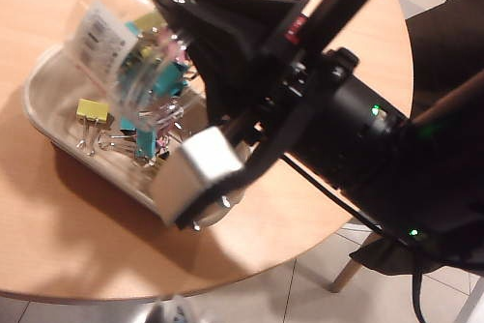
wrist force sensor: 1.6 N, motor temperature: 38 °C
Input: Tell me the sideways distance I'd have to cover to line up with the yellow clip at pixel 91,111. I need it in centimeters. Answer in JSON. Use signs: + is left.
Output: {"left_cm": 9.3}
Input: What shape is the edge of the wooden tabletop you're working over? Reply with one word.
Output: Curved
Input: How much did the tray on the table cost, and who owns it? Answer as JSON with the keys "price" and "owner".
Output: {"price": "can't tell from the photo", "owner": "can't tell from the photo"}
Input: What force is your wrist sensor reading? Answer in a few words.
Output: 1.6 N
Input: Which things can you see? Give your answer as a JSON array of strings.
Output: ["table", "tray", "binder clips", "clear plastic bag", "white block", "black robot arm", "cable", "tiled floor"]
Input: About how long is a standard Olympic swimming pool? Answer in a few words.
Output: 50 metres
